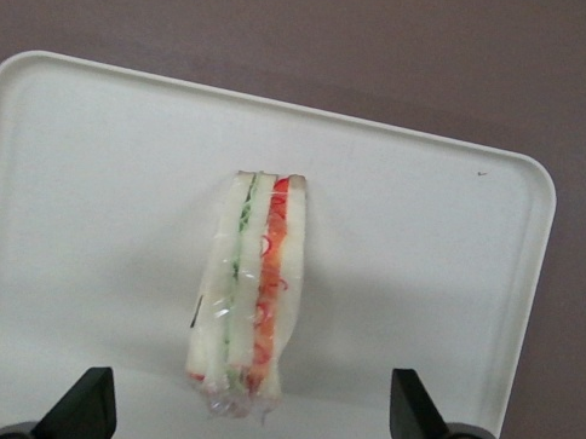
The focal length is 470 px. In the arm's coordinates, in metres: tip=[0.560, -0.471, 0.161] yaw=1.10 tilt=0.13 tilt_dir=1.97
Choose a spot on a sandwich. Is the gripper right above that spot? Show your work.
Sandwich: at (246, 292)
Where the gripper would land: (254, 313)
Error right in the image ≈ -0.003 m
Error up in the image ≈ 0.011 m
Image right, in the arm's axes = (cos(yaw), sin(yaw)) = (cos(1.10), sin(1.10)) = (0.454, 0.891)
Image up, in the arm's axes = (-sin(yaw), cos(yaw)) = (-0.891, 0.454)
Move = error right × image right + error up × image up = -0.003 × (0.454, 0.891) + 0.011 × (-0.891, 0.454) = (-0.011, 0.002) m
Goal = tip + move = (0.560, -0.471) + (-0.011, 0.002) = (0.549, -0.469) m
Distance to move = √((-0.011)² + 0.002²) = 0.011 m
Lined up (within 0.02 m)? 0.011 < 0.02, so yes
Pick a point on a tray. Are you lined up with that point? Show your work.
Tray: at (59, 171)
Where the gripper would land: (254, 313)
Error right in the image ≈ -0.122 m
Error up in the image ≈ 0.079 m
Image right, in the arm's axes = (cos(yaw), sin(yaw)) = (cos(1.10), sin(1.10)) = (0.454, 0.891)
Image up, in the arm's axes = (-sin(yaw), cos(yaw)) = (-0.891, 0.454)
Move = error right × image right + error up × image up = -0.122 × (0.454, 0.891) + 0.079 × (-0.891, 0.454) = (-0.126, -0.073) m
Goal = tip + move = (0.560, -0.471) + (-0.126, -0.073) = (0.434, -0.544) m
Distance to move = √((-0.126)² + (-0.073)²) = 0.146 m
Lined up (within 0.02 m)? 0.146 ≥ 0.02, so no
